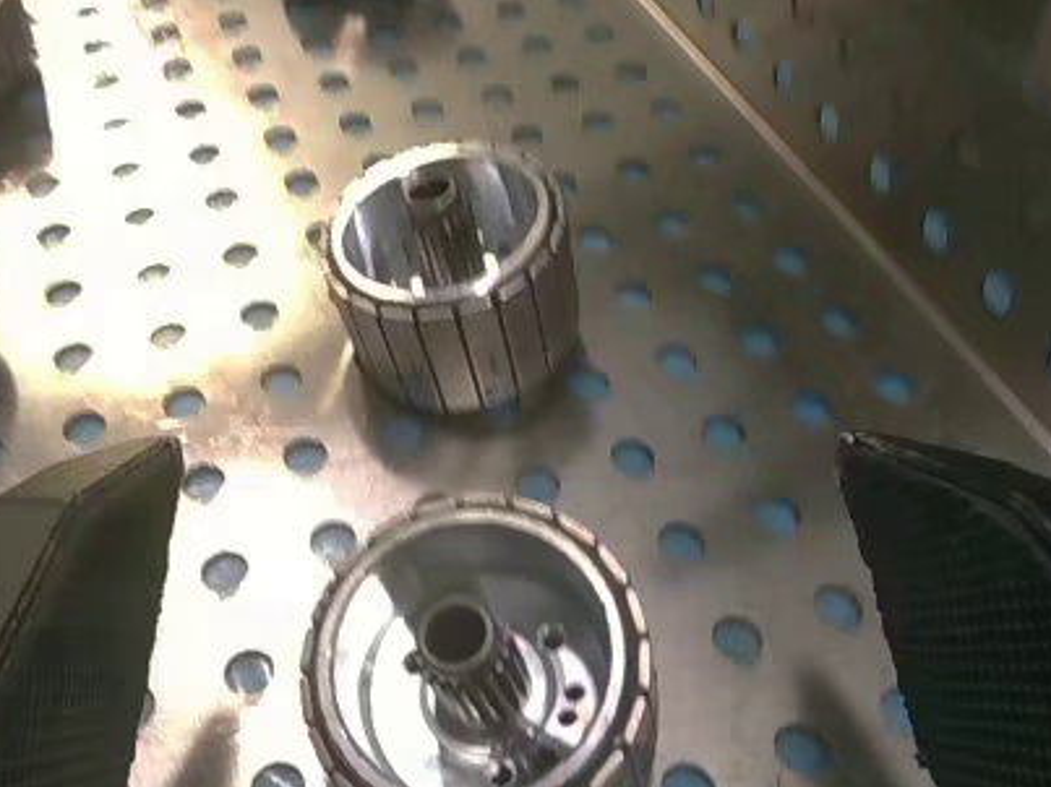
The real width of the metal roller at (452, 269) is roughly 4 centimeters.
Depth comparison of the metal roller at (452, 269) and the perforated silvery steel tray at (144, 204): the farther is the perforated silvery steel tray.
